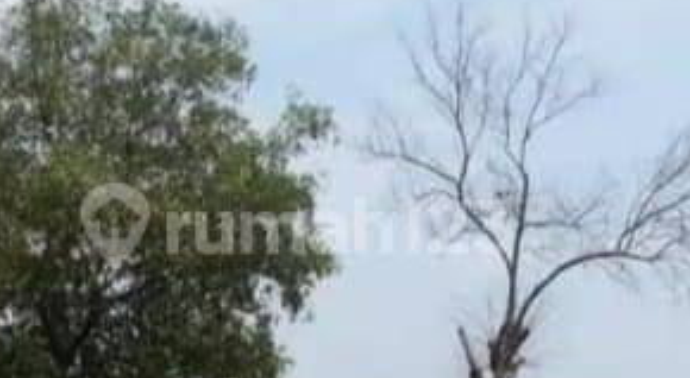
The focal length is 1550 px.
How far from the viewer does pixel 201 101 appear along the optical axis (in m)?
27.5

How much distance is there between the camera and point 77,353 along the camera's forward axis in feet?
88.5

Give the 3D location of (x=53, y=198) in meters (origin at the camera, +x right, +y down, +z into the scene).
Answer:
(-4.72, 0.15, 25.00)

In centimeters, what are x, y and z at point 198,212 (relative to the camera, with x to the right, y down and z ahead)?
(-243, 40, 2569)

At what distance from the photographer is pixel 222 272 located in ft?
85.5

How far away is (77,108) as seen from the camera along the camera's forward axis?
26.9 meters

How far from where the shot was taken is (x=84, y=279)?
1027 inches

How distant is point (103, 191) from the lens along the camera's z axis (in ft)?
82.4

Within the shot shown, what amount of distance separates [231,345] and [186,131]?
12.5ft

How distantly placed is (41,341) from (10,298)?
3.49 feet

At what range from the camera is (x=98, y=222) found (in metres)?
25.3

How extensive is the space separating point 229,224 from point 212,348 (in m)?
2.16

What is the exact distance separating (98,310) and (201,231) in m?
2.47

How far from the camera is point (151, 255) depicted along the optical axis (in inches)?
1011

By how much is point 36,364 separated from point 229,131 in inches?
208

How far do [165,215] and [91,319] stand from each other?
2609 millimetres

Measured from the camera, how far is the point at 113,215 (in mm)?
25329

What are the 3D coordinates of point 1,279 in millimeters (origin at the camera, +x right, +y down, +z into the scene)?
(-5555, 1460, 24891)
